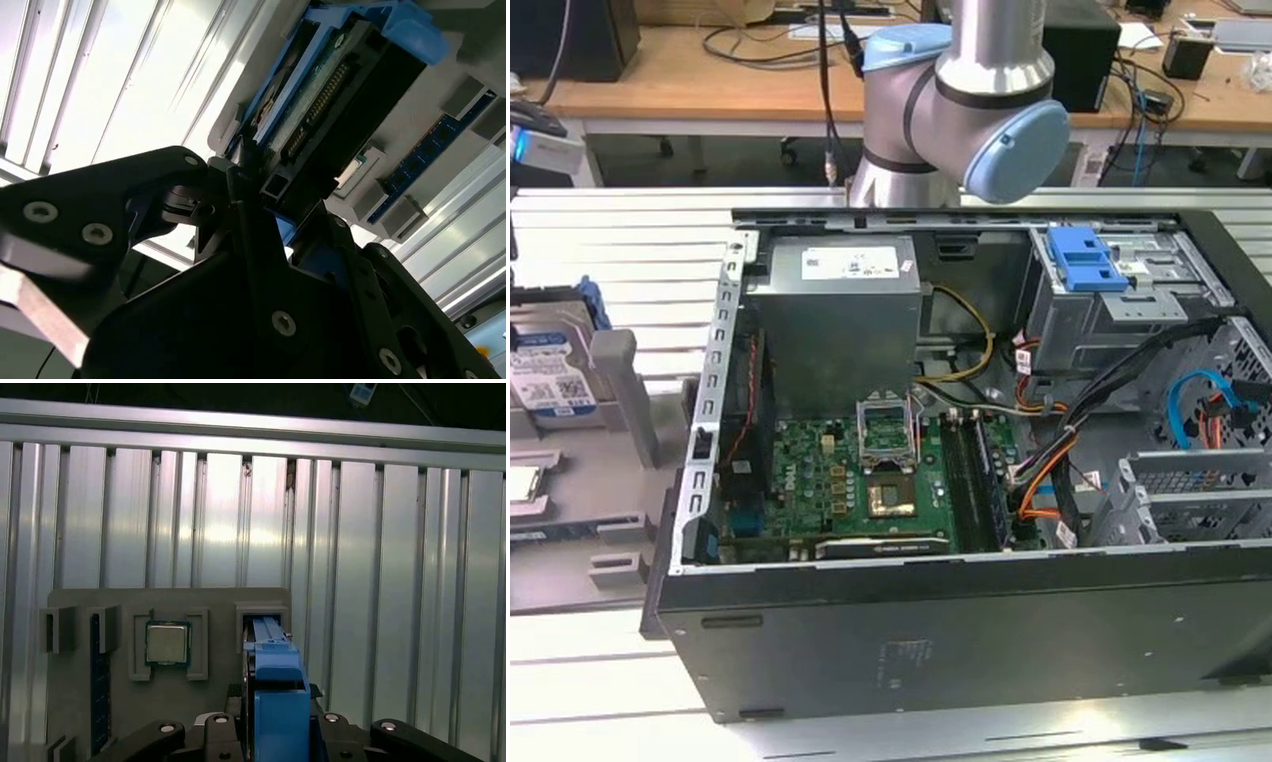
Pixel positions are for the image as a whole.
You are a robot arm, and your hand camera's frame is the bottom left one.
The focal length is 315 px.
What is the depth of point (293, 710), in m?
0.115
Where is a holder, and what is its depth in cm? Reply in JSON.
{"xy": [65, 629], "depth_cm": 25.4}
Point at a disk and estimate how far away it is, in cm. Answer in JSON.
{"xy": [278, 695], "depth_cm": 11.5}
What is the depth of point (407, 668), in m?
0.283
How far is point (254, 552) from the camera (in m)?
0.279
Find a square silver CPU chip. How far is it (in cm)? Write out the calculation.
Location: (167, 644)
Endpoints: (146, 642), (189, 642)
Apparent size = 189 - 146 = 43 px
Real size ≈ 3.5 cm
Depth = focal length × real size / apparent size = 315 × 3.5 / 43 = 25.6 cm
